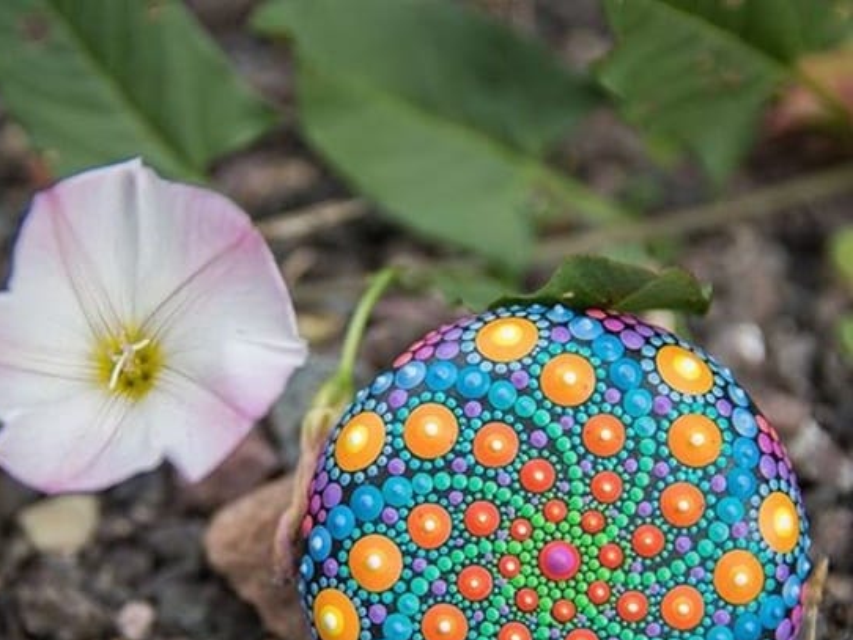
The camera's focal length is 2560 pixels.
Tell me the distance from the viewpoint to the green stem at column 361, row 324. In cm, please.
Roughly 21.2 centimeters from the viewpoint.

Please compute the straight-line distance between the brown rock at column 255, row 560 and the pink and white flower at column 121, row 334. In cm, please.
Somewhere around 2.5 centimeters.

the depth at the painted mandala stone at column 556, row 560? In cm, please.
Estimated at 18.9 centimeters.

